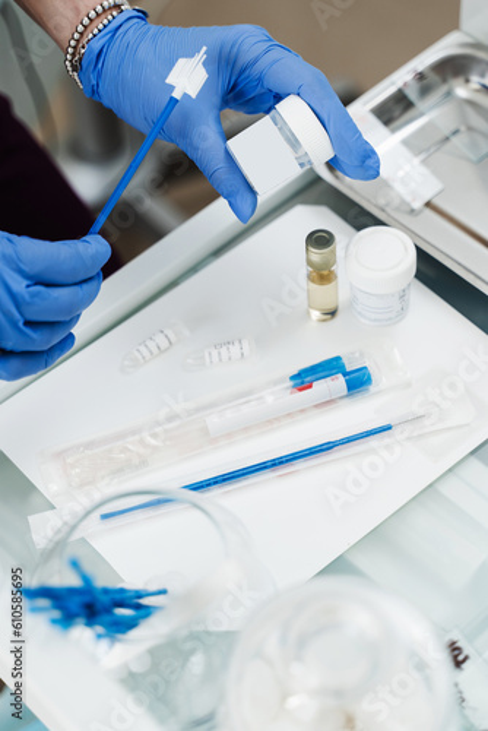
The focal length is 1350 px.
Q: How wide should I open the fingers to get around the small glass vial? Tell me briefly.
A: Around 1.7 cm across.
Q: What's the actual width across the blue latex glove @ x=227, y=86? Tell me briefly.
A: I'd put it at 8.2 cm.
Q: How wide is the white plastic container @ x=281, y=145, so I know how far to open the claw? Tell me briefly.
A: Around 3.5 cm across.
